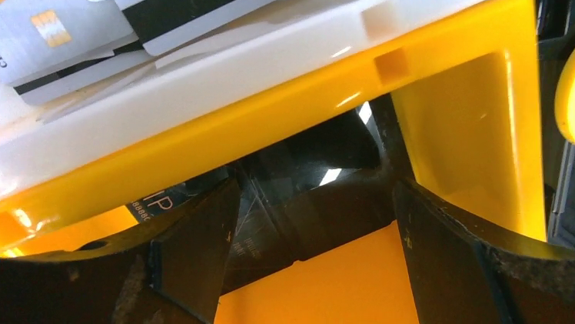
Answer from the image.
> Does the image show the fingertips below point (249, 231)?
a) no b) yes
a)
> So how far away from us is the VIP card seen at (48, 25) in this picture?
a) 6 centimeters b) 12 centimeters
b)
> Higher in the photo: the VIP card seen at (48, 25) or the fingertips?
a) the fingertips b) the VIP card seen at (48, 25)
b)
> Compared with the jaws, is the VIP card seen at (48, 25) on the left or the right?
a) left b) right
a)
